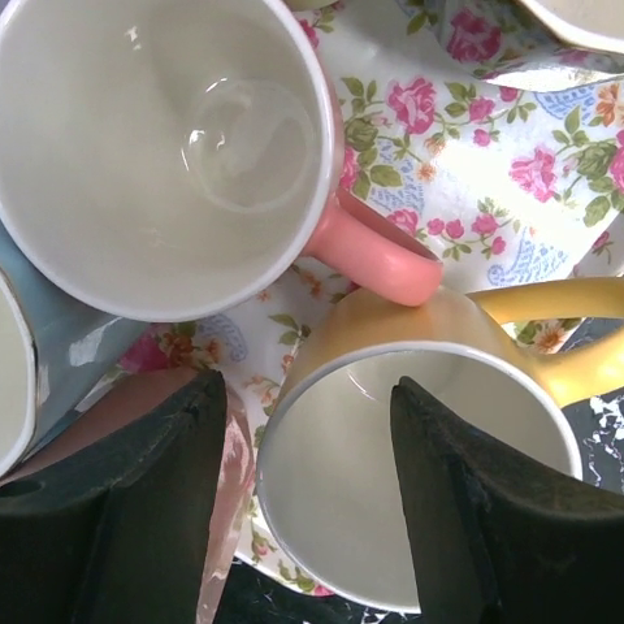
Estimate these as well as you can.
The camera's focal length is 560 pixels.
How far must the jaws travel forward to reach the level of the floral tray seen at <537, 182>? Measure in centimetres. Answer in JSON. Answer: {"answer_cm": 9.4}
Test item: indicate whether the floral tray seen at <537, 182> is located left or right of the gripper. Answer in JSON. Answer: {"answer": "right"}
